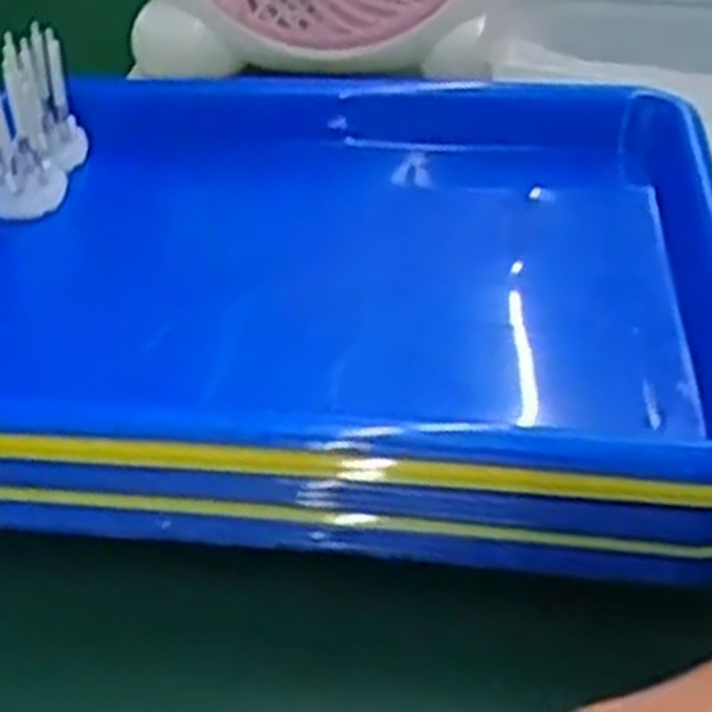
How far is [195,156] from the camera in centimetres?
55.4

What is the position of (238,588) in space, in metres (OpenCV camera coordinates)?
(-0.040, 0.078, 0.416)

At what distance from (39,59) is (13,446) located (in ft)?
0.669

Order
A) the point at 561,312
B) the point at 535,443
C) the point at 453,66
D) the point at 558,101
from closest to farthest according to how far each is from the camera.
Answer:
1. the point at 535,443
2. the point at 561,312
3. the point at 558,101
4. the point at 453,66

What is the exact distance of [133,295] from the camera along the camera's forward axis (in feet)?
1.735

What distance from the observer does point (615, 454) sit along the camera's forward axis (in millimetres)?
379

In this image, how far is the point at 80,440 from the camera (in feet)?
1.278

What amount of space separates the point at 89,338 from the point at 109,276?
3.1cm

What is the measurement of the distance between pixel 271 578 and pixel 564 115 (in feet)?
0.813

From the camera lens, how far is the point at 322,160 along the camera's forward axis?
55.6cm

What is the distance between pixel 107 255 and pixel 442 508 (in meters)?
0.215

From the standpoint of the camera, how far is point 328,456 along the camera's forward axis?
38.6cm

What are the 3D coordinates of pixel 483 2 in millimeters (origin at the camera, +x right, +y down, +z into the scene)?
(66, -184, 636)

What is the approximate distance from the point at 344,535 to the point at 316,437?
4.0 centimetres

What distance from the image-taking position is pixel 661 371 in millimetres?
439

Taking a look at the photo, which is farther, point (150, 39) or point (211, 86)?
point (150, 39)

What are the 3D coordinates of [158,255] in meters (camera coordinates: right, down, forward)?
(-0.088, -0.045, 0.540)

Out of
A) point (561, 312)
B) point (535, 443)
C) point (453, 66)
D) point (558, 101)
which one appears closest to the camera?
point (535, 443)

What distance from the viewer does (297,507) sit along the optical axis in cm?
39.9

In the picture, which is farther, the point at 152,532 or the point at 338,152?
the point at 338,152

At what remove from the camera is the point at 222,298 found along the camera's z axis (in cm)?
53.2

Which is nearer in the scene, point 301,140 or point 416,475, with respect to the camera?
point 416,475

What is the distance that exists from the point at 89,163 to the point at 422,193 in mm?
152
